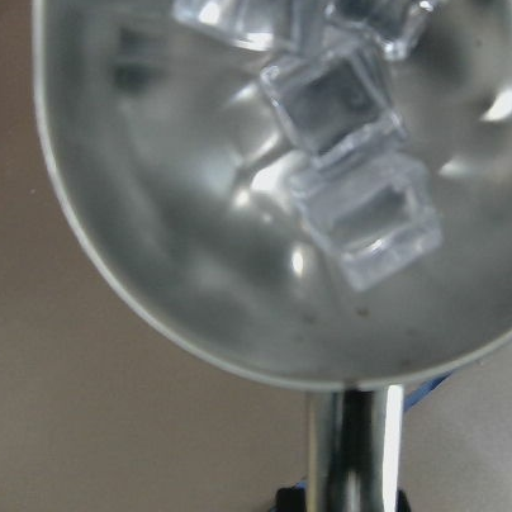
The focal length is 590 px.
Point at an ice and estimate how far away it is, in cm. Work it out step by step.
Location: (370, 214)
Edges: (315, 240), (427, 184)
Span in pixels = sqrt((427 - 315)^2 + (240 - 184)^2) = 125 px
Real span: about 2.7 cm
Depth = focal length * real span / span in pixels = 590 * 2.7 / 125 = 12.7 cm
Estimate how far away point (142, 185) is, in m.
0.13
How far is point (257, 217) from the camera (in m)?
0.12
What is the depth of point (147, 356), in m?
0.34
